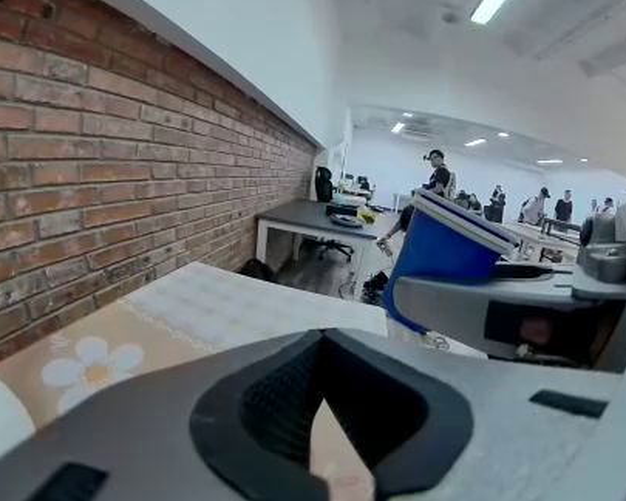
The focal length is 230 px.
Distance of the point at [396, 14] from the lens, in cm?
Depth: 184 cm.
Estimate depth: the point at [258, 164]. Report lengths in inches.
Estimated at 54 in.
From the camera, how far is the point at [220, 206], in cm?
107 cm or so.
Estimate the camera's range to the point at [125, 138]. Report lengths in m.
Depth: 0.49 m.
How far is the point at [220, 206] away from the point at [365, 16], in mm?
Estimated: 2945 mm.
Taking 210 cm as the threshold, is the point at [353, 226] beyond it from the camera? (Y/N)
N
